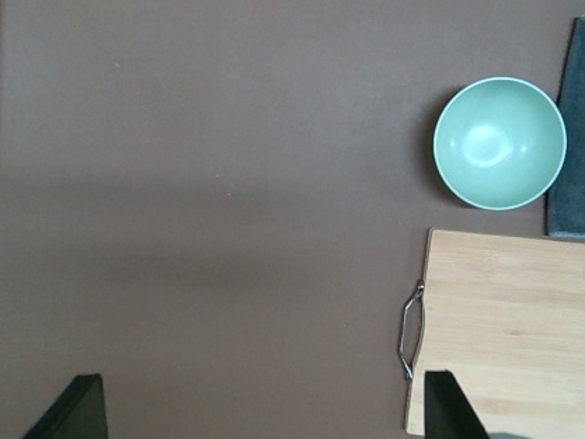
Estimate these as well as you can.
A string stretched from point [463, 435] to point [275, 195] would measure 491 mm.
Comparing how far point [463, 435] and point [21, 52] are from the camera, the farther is point [21, 52].
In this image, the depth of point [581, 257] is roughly 587 mm.
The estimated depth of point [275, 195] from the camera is 600 mm.
